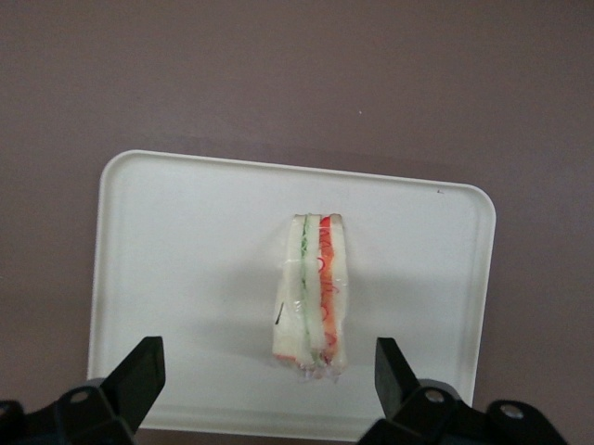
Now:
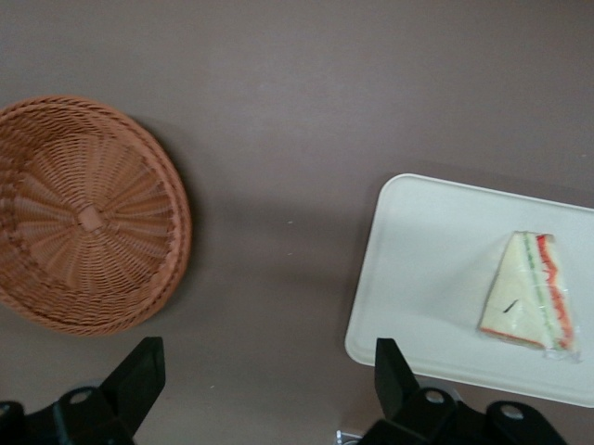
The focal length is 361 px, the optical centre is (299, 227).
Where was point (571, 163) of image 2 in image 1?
[345, 122]
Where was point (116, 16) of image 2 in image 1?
out of view
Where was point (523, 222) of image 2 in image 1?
[304, 203]
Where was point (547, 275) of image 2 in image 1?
[320, 264]
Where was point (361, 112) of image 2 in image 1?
[66, 77]
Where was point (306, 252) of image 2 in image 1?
[18, 272]
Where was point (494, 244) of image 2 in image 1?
[270, 235]
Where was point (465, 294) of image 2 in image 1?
[246, 308]
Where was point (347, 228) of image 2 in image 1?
[71, 233]
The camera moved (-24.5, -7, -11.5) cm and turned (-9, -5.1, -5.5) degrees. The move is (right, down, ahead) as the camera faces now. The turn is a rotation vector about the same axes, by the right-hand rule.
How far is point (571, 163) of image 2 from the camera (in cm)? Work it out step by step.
Same point in image 1: (345, 122)
Lens distortion: small
Corrected for the turn = (345, 122) rotated by (9, 5.1, 5.5) degrees = (396, 62)
Shift in x = 396 - 571 = -175 px
Pixels from centre = 396 - 299 = 97 px
Depth = (focal length × move right - pixels from centre × move ahead) / shift = (361 × (-24.5) - 97 × (-11.5)) / (-175) = (-8844.5 - (-1115.5)) / (-175) = -7729 / (-175) = 44.2 cm
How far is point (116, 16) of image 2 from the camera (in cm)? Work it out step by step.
Same point in image 1: out of view, so can't triangulate
Estimated depth ≈ 42.8 cm
